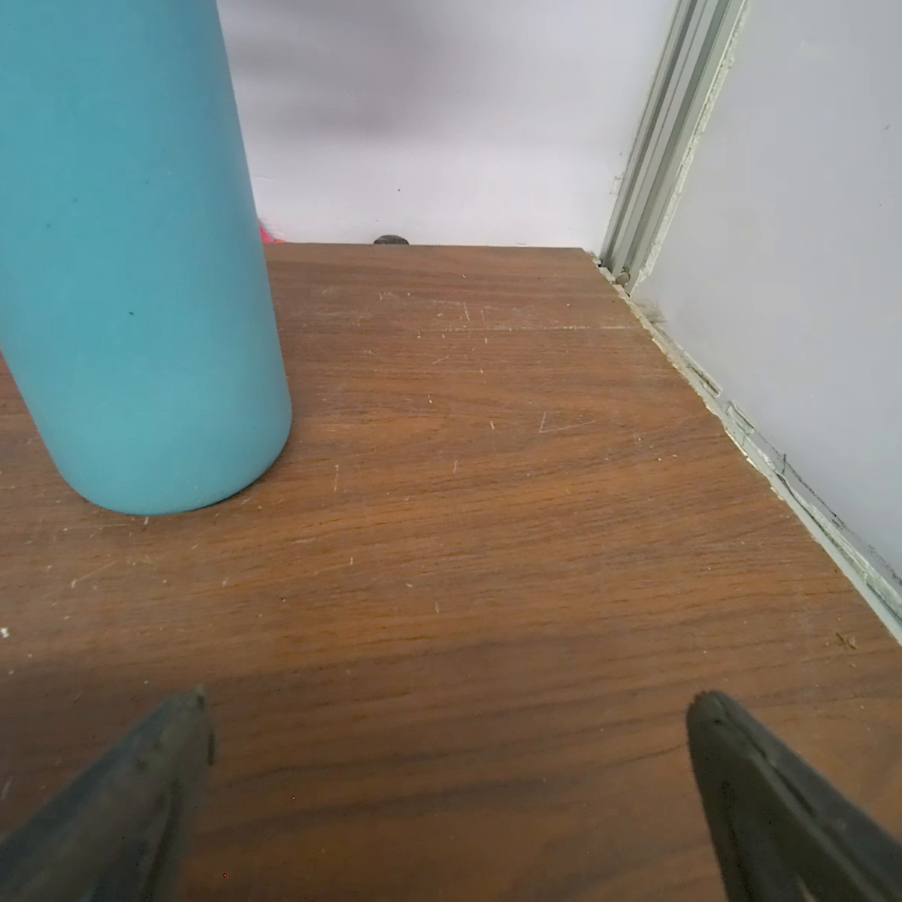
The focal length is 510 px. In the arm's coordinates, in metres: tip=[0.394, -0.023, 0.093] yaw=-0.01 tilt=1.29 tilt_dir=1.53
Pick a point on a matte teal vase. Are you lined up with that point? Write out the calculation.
Matte teal vase: at (108, 273)
Where the gripper would land, going straight down: (414, 837)
Error right in the image ≈ -0.097 m
Error up in the image ≈ 0.096 m
Image right, in the arm's axes = (cos(yaw), sin(yaw)) = (cos(-0.01), sin(-0.01)) = (1.000, -0.010)
Image up, in the arm's axes = (-sin(yaw), cos(yaw)) = (0.010, 1.000)
Move = error right × image right + error up × image up = -0.097 × (1.000, -0.010) + 0.096 × (0.010, 1.000) = (-0.096, 0.097) m
New position = tip + move = (0.394, -0.023) + (-0.096, 0.097) = (0.298, 0.074) m
Length of the move = √((-0.096)² + 0.097²) = 0.136 m
Lined up (within 0.02 m)? 0.136 ≥ 0.02, so no
